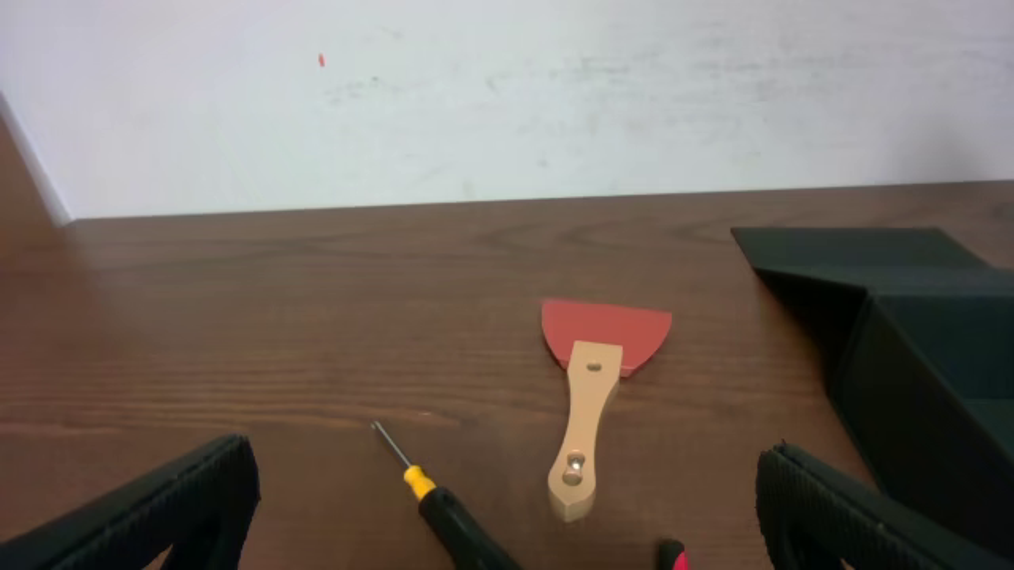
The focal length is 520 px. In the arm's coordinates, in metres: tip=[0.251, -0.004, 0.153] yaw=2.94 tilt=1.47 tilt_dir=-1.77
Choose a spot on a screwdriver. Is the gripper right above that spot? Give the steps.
Screwdriver: pixel (452, 528)
Going straight down, the gripper lands: below the picture
Offset right in the picture ≈ -0.035 m
Offset up in the picture ≈ 0.085 m
Picture right, in the arm's axes = (cos(yaw), sin(yaw)) = (cos(2.94), sin(2.94)) = (-0.980, 0.200)
Picture up, in the arm's axes = (-sin(yaw), cos(yaw)) = (-0.200, -0.980)
Move = offset right × picture right + offset up × picture up = -0.035 × (-0.980, 0.200) + 0.085 × (-0.200, -0.980) = (0.017, -0.090) m
New position = tip + move = (0.251, -0.004) + (0.017, -0.090) = (0.268, -0.094) m
Distance to move = √(0.017² + (-0.090)²) = 0.092 m
Lined up (within 0.02 m)? 0.092 ≥ 0.02, so no
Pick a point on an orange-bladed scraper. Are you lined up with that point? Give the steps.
Orange-bladed scraper: pixel (604, 338)
Going straight down, the gripper lands: below the picture
Offset right in the picture ≈ 0.059 m
Offset up in the picture ≈ 0.226 m
Picture right, in the arm's axes = (cos(yaw), sin(yaw)) = (cos(2.94), sin(2.94)) = (-0.980, 0.200)
Picture up, in the arm's axes = (-sin(yaw), cos(yaw)) = (-0.200, -0.980)
Move = offset right × picture right + offset up × picture up = 0.059 × (-0.980, 0.200) + 0.226 × (-0.200, -0.980) = (-0.103, -0.210) m
New position = tip + move = (0.251, -0.004) + (-0.103, -0.210) = (0.148, -0.214) m
Distance to move = √((-0.103)² + (-0.210)²) = 0.234 m
Lined up (within 0.02 m)? 0.234 ≥ 0.02, so no
